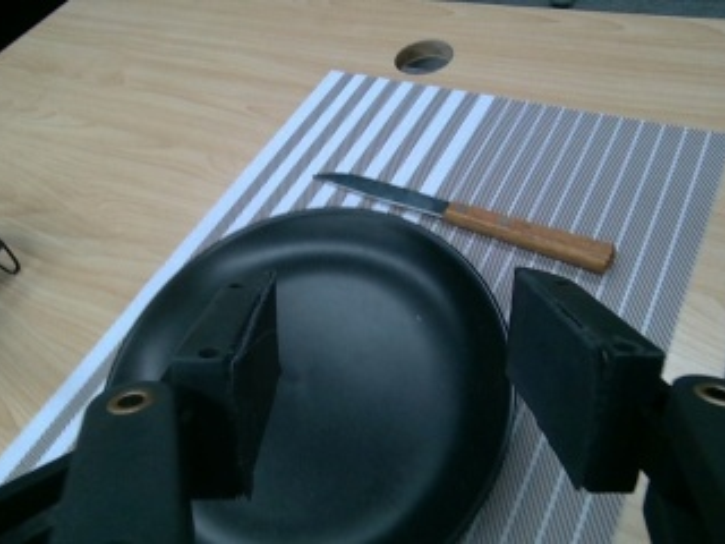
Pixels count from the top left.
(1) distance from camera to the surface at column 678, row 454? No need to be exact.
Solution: 6 cm.
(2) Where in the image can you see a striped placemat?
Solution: column 576, row 146
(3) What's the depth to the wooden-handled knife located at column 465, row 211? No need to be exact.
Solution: 30 cm.
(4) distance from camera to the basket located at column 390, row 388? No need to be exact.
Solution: No basket in this image.
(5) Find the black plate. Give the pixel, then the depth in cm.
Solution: column 352, row 363, 27 cm
